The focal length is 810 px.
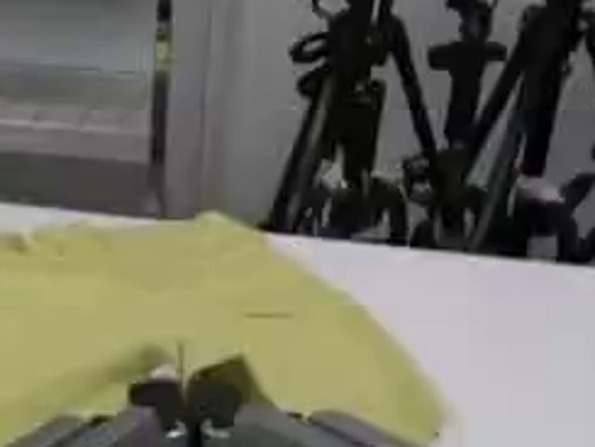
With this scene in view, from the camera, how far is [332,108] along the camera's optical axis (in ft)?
3.591

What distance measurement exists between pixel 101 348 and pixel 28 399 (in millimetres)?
58

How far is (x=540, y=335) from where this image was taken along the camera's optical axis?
0.464 meters

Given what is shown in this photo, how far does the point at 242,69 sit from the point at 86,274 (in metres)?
1.085

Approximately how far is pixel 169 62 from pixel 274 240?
0.414 metres

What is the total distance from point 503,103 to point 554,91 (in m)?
0.070

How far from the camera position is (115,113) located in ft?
3.737

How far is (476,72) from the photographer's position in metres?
1.115

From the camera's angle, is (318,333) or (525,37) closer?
(318,333)

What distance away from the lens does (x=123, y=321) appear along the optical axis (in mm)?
418

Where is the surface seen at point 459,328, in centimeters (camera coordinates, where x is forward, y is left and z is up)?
(45.8, -8.5, -5.7)

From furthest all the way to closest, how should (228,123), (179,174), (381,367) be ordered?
(228,123) → (179,174) → (381,367)

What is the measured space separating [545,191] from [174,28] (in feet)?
2.063

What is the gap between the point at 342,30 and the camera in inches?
43.53

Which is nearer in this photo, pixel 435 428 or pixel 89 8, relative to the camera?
pixel 435 428

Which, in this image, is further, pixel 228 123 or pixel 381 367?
pixel 228 123

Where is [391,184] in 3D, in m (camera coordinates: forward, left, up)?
(1.143, -0.123, 0.053)

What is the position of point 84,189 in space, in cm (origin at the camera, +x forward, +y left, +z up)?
(141.4, 38.4, 6.1)

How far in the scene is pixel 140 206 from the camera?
55.83 inches

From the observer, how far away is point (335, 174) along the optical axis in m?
1.151

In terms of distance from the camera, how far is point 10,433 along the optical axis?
1.031ft

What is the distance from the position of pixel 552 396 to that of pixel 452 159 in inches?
30.95

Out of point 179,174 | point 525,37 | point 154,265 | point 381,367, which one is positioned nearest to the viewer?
point 381,367
